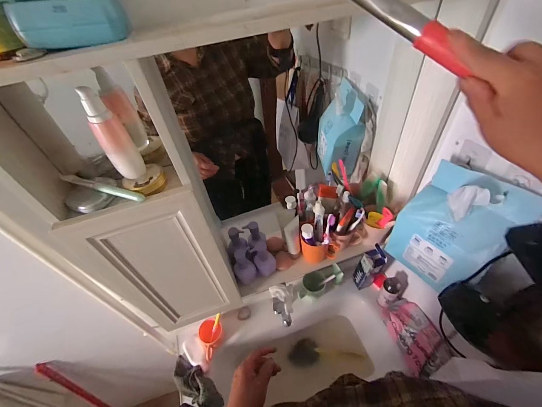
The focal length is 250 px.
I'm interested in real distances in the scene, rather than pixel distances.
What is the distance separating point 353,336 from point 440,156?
714 mm

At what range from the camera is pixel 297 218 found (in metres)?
0.696

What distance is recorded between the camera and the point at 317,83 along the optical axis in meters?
0.936

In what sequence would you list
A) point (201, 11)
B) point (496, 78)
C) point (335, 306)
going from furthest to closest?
point (335, 306) > point (201, 11) > point (496, 78)

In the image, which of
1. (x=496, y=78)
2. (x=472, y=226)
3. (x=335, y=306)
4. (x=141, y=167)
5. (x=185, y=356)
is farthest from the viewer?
(x=335, y=306)

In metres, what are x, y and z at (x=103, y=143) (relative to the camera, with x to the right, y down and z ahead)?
(-0.245, -0.087, 0.365)

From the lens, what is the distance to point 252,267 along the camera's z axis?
0.734m

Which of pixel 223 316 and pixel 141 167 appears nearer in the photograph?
pixel 141 167

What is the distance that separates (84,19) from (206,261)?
431 millimetres

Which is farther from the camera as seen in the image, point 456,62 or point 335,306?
point 335,306

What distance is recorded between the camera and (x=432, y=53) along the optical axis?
0.243 meters

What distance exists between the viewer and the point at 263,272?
74.9cm

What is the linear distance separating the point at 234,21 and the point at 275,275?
25.44 inches

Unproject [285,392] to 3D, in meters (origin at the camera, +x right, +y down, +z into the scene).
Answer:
(0.053, 0.685, 0.909)

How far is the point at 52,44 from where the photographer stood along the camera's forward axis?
285mm

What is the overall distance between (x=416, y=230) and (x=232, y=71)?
29.09 inches

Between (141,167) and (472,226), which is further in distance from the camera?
(472,226)

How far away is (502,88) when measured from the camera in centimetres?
20.2

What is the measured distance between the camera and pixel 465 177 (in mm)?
479

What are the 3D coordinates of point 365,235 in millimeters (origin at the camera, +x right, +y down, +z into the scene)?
(286, 96, 760)

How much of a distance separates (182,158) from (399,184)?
22.29 inches

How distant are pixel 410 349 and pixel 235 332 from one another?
22.85 inches

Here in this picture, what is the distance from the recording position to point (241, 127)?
3.044 ft
